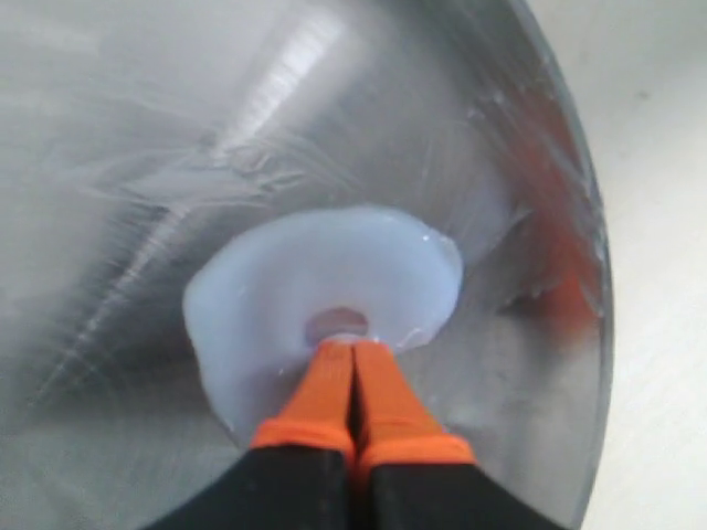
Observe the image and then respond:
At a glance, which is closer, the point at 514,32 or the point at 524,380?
the point at 514,32

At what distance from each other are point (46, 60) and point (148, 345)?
57 millimetres

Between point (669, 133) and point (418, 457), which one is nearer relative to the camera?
point (418, 457)

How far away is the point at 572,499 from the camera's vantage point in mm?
150

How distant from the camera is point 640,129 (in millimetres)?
140

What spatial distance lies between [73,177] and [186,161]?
2.0 centimetres

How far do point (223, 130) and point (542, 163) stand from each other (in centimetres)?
7.2

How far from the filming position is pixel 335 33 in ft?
0.364

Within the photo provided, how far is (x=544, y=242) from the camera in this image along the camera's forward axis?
131 millimetres

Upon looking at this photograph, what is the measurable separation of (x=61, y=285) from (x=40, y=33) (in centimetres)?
4.6

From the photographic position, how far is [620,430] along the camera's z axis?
15.7cm

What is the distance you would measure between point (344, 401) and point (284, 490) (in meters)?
0.026

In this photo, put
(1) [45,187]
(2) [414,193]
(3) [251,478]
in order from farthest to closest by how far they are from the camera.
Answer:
(2) [414,193]
(1) [45,187]
(3) [251,478]

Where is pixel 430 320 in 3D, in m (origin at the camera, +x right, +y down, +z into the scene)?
(0.018, 0.019, 0.125)

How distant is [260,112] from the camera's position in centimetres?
11.0

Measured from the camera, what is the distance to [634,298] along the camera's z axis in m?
0.150

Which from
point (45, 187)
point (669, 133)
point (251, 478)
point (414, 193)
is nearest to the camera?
point (251, 478)

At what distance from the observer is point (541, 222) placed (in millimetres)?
129

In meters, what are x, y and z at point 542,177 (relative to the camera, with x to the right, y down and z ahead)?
(0.044, -0.015, 0.127)

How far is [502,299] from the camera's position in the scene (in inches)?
5.20

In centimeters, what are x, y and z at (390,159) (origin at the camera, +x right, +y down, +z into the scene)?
(0.9, -1.8, 11.9)

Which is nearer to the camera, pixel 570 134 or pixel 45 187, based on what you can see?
pixel 45 187
